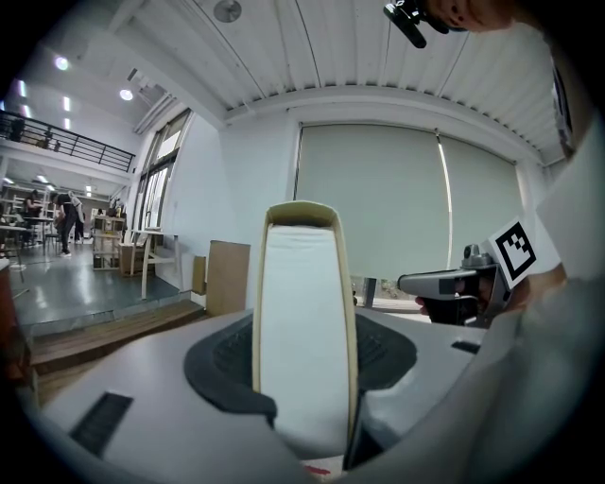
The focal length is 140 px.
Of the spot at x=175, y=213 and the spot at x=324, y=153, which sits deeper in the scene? The spot at x=175, y=213
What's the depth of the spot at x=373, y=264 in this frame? 1.35 metres
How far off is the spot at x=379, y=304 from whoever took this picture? 1.41 metres
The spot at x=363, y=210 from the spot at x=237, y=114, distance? 2.12 metres
